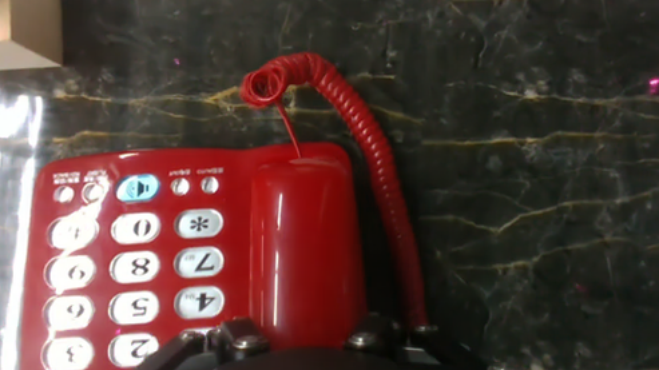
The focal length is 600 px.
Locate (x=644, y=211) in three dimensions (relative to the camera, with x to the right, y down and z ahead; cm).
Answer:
(16.9, 1.4, 32.9)

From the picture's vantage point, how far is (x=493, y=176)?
327 millimetres

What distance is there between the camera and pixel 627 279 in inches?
12.93

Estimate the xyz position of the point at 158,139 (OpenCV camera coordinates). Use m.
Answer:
(-0.092, -0.024, 0.321)

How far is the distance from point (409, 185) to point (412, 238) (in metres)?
0.029

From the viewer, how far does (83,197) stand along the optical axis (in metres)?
0.291

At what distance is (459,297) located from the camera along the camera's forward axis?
12.82 inches

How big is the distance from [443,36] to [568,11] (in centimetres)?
7.0

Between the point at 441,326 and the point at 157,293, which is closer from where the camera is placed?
the point at 157,293

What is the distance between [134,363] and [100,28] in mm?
176

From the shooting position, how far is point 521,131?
0.328 meters

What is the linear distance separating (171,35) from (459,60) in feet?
0.515

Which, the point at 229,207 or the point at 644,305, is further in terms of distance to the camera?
the point at 644,305

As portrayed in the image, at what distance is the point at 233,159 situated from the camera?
0.981 ft

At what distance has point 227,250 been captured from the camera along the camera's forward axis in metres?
0.287

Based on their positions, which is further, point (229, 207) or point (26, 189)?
point (26, 189)

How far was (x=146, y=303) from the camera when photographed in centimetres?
27.9

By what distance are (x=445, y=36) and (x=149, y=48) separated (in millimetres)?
161

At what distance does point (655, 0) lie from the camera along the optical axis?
333 millimetres

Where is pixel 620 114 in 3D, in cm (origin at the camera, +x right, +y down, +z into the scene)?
(15.7, -3.8, 33.0)

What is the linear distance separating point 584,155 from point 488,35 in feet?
0.272
